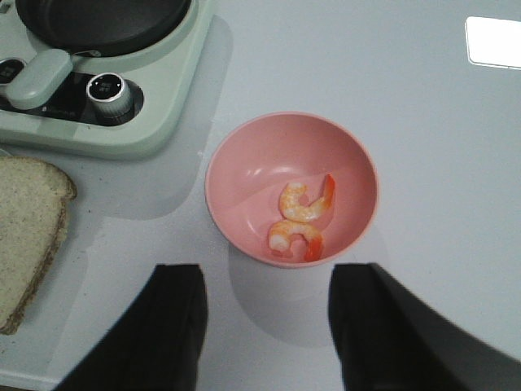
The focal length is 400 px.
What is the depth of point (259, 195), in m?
0.355
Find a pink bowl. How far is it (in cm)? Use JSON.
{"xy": [279, 148], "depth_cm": 35.5}
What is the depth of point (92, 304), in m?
0.326
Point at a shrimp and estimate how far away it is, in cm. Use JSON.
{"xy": [281, 231], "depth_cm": 33.3}
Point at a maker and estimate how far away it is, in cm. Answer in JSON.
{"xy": [96, 73], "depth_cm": 36.3}
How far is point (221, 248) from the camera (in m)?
0.346
